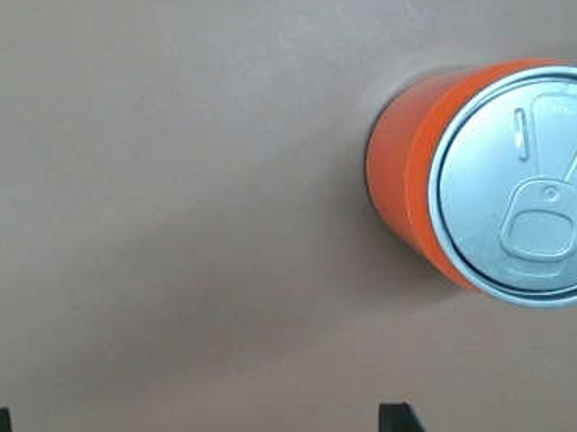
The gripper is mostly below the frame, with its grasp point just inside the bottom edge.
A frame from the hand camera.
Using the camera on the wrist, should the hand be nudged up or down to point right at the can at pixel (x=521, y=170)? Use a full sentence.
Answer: In the camera picture, the vertical way to aim at the can at pixel (x=521, y=170) is up.
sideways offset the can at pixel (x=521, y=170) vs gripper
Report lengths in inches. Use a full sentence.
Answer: Compared with the fingertips, the can at pixel (x=521, y=170) sits off to the side by 8.1 inches to the right.
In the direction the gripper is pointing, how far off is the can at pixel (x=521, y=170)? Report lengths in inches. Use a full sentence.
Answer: The axial distance from the jaws to the can at pixel (x=521, y=170) is 10.3 inches.
